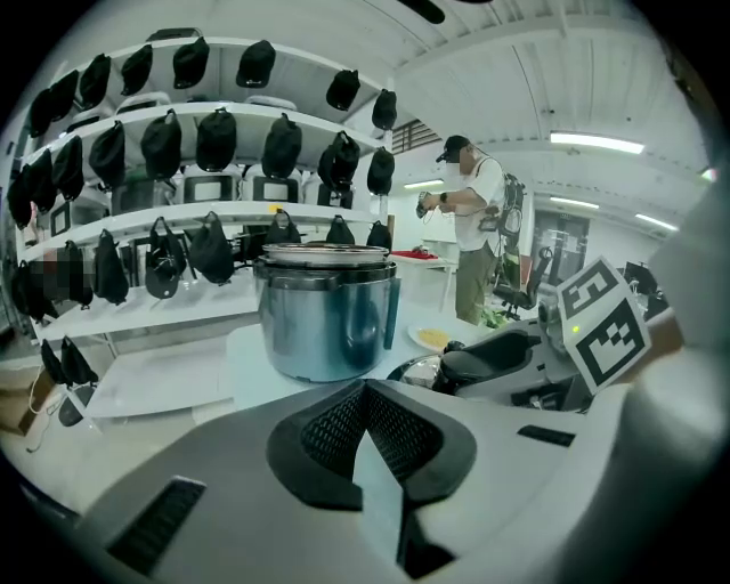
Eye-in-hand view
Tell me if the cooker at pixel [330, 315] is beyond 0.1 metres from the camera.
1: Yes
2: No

1

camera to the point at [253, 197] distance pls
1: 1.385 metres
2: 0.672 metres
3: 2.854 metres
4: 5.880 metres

2

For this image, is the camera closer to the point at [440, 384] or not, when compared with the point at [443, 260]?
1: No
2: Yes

2

